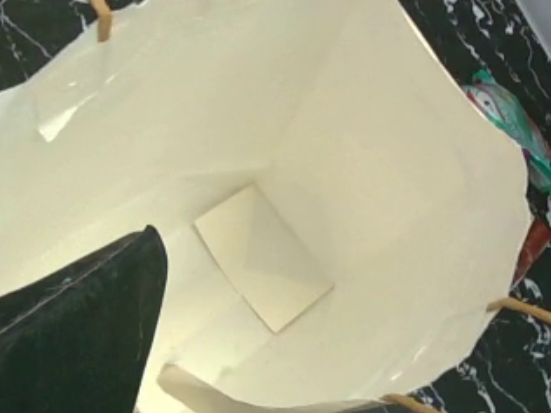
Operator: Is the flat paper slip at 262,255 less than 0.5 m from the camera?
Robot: No.
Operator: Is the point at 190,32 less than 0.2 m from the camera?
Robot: No.
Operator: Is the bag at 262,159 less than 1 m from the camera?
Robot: Yes.
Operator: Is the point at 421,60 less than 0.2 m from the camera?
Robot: No.
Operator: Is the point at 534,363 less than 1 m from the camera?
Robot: Yes.
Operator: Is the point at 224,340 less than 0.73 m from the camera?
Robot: Yes.
